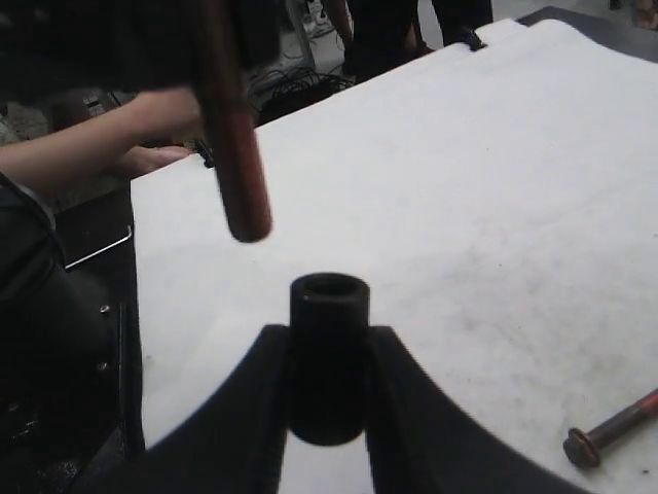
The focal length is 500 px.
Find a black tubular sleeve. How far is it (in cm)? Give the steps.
Pixel: (329, 308)
Edge pixels: (326, 446), (329, 273)
Size in pixels = sqrt((329 - 326)^2 + (446 - 273)^2) = 173 px
True size ≈ 3.7 cm
Distance = focal length * true size / size in pixels = 500 * 3.7 / 173 = 10.7 cm
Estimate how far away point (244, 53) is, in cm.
9.8
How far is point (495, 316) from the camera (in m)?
0.35
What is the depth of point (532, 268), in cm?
38.0
